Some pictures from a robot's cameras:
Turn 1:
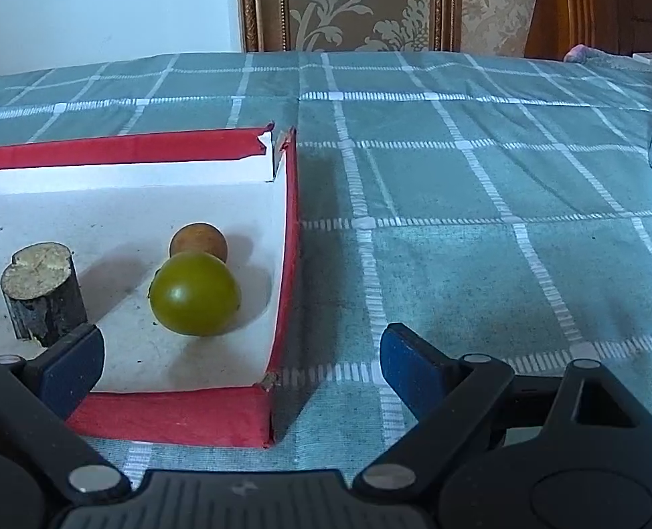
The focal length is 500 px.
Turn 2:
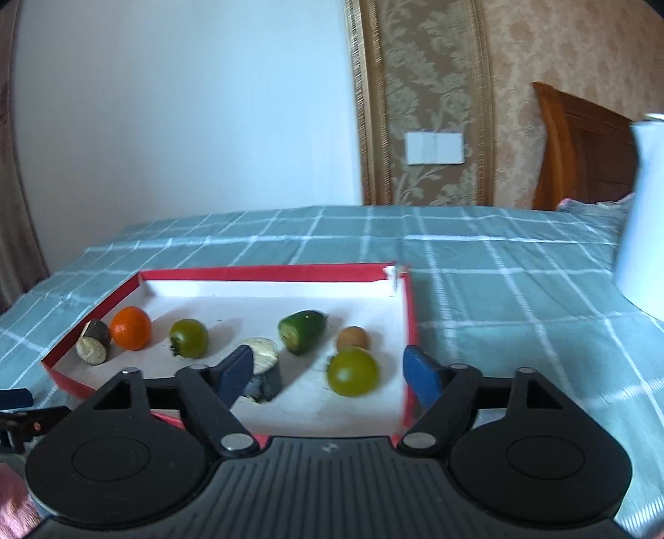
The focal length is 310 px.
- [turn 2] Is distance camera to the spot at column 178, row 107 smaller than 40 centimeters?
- No
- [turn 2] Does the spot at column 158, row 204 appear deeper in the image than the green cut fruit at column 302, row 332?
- Yes
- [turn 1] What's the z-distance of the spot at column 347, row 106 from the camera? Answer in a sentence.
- From the lens, the spot at column 347, row 106 is about 41.3 centimeters away.
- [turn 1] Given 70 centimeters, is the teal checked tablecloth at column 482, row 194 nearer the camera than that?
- Yes
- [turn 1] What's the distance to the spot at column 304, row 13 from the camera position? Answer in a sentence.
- The spot at column 304, row 13 has a depth from the camera of 75.8 centimeters.
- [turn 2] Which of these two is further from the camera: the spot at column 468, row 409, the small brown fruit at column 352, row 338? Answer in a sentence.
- Between the spot at column 468, row 409 and the small brown fruit at column 352, row 338, the object deeper in the scene is the small brown fruit at column 352, row 338.
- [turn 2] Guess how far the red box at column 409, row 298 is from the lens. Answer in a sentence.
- The distance between the lens and the red box at column 409, row 298 is 24.0 centimeters.
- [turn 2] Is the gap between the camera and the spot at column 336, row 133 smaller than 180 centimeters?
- Yes
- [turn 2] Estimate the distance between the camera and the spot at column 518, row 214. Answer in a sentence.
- Measured from the camera, the spot at column 518, row 214 is 51.0 centimeters away.
